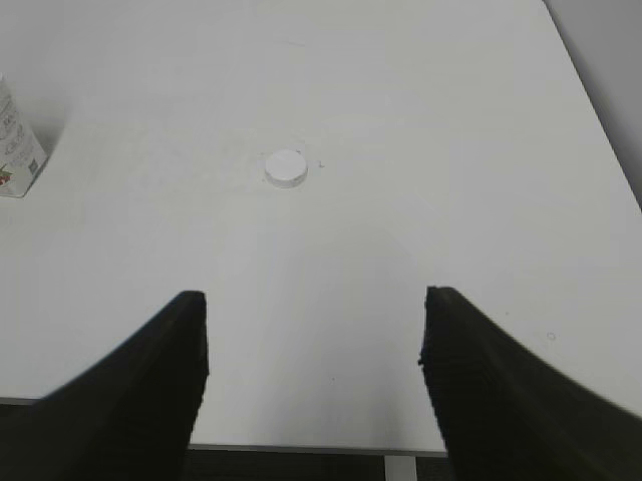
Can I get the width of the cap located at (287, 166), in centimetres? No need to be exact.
Roughly 4 centimetres.
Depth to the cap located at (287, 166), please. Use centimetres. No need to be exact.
About 46 centimetres.
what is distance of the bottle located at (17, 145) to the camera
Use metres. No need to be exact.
About 0.41 metres.
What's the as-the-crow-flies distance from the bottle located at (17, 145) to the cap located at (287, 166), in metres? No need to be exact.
0.22 metres
